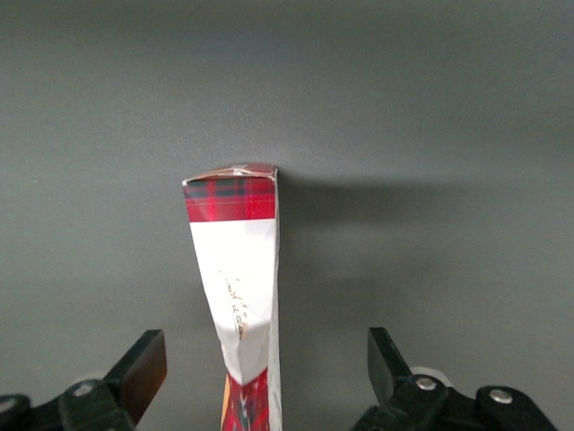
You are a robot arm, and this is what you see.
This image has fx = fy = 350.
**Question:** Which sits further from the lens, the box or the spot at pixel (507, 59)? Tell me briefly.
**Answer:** The spot at pixel (507, 59) is further.

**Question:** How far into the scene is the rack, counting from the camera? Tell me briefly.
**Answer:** I can't tell, because I don't see any rack.

